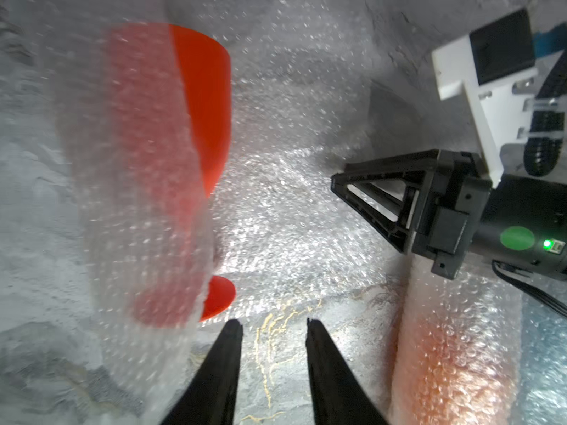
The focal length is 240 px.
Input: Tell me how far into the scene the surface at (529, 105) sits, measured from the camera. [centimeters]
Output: about 14.0 cm
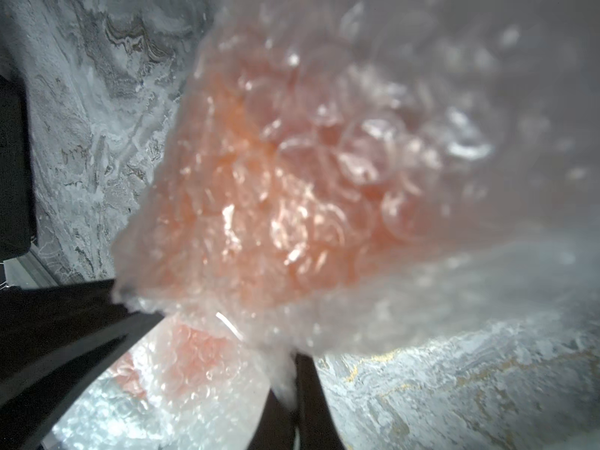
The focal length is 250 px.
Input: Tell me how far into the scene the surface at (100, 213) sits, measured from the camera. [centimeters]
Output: about 26.4 cm
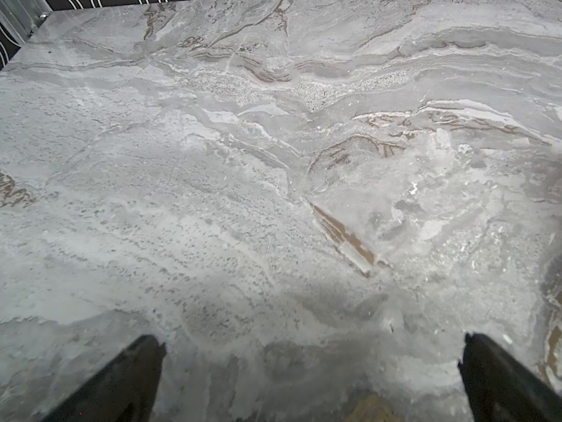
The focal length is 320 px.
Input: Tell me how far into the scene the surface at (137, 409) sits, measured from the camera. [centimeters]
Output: about 9.6 cm
